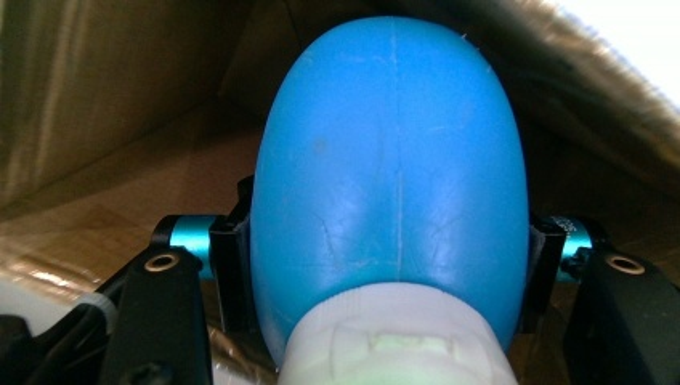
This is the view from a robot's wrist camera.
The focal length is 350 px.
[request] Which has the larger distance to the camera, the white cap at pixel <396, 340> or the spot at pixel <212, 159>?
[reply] spot at pixel <212, 159>
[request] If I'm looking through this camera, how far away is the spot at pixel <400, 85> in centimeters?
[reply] 7.1
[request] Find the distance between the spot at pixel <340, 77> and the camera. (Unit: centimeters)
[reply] 7.3
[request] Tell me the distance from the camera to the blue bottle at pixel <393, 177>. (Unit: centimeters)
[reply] 6.6
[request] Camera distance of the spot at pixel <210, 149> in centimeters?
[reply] 16.0
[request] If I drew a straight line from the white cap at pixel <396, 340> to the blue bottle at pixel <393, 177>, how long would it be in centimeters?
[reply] 2.9
